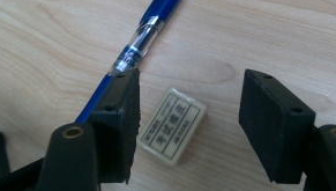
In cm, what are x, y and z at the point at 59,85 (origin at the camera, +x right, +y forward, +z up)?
(-6.5, 14.9, 0.6)

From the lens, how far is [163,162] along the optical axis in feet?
0.42

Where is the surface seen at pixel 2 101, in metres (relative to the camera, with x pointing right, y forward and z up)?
(-0.100, 0.152, -0.003)

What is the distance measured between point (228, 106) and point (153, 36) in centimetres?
5.8

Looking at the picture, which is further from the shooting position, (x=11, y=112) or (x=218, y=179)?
(x=11, y=112)

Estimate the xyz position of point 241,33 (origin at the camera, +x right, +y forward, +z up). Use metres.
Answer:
(0.043, 0.143, 0.036)

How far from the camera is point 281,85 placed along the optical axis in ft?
0.28

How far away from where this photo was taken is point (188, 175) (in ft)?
0.41

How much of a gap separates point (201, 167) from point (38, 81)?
10.8cm

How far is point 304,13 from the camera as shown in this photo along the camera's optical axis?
14.1 centimetres

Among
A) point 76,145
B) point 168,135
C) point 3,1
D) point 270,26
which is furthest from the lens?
point 3,1

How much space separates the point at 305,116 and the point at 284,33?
8.5cm

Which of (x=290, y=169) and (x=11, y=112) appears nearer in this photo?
(x=290, y=169)

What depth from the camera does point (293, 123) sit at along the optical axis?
7.1 cm

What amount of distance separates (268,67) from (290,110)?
0.228 ft

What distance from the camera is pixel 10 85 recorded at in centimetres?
15.4

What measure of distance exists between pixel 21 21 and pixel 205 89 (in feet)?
0.44

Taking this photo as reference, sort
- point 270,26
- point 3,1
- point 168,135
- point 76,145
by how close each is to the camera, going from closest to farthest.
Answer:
point 76,145, point 168,135, point 270,26, point 3,1

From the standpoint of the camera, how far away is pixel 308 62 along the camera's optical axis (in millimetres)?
133

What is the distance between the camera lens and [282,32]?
13.9 centimetres

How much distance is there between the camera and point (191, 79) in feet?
0.46

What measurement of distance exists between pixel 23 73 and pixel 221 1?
130 mm

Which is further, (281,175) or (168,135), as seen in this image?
(168,135)
